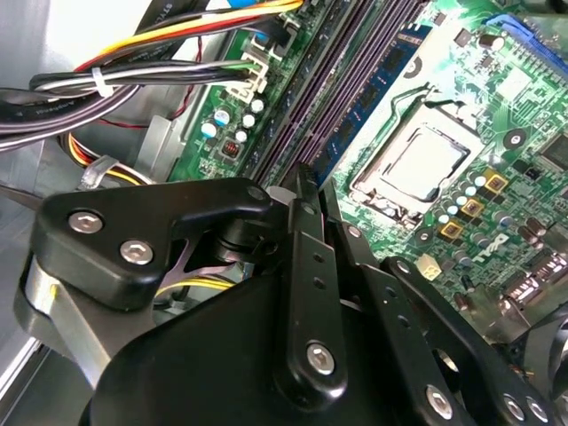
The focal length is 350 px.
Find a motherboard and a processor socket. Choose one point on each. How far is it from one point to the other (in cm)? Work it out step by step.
Motherboard: pixel (422, 106), depth ≈ 17.7 cm
Processor socket: pixel (432, 146), depth ≈ 18.7 cm
Offset across the image ≈ 2.1 cm
Depth offset = 18.7 - 17.7 = 1.0 cm
Total distance = √(offset across the image² + depth offset²) = √(2.1² + 1.0²) = 2.3 cm
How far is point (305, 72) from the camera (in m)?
0.161
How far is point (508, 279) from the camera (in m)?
0.244
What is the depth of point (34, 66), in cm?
18.4
